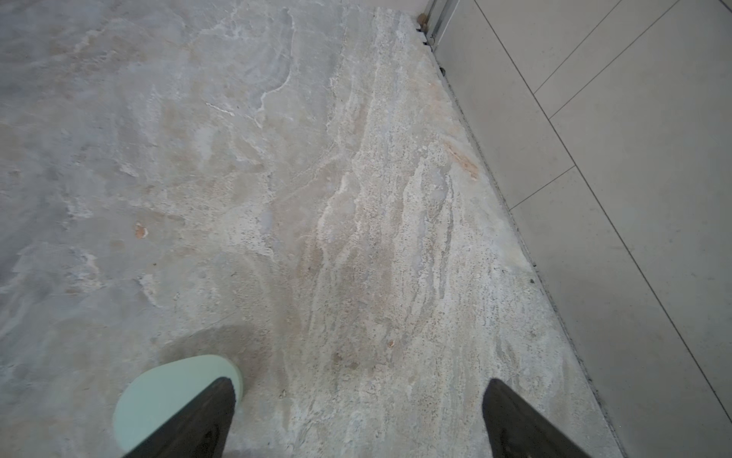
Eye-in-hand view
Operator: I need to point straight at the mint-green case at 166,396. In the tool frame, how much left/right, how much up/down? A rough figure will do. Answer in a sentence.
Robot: To center the mint-green case at 166,396 on the tool axis, the gripper moves 11 cm to the left and 5 cm down.
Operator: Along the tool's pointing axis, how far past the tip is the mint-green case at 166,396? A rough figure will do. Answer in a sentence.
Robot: Measured along the approach axis, the fingertips are short of the mint-green case at 166,396 by 3 cm.
